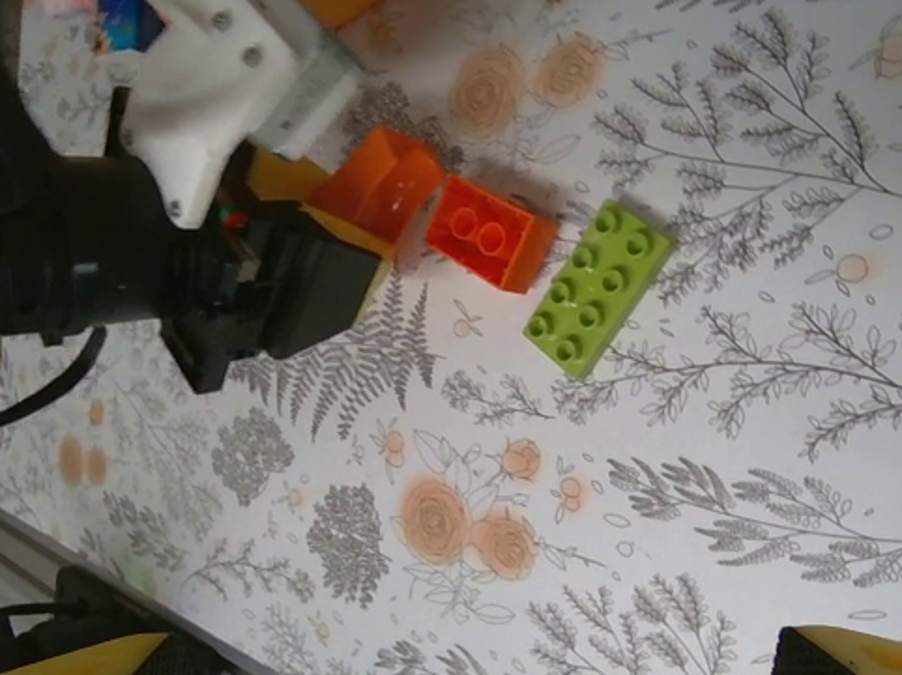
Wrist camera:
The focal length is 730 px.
the depth at the green brick? Reply in plain English.
Somewhere near 0.272 m.
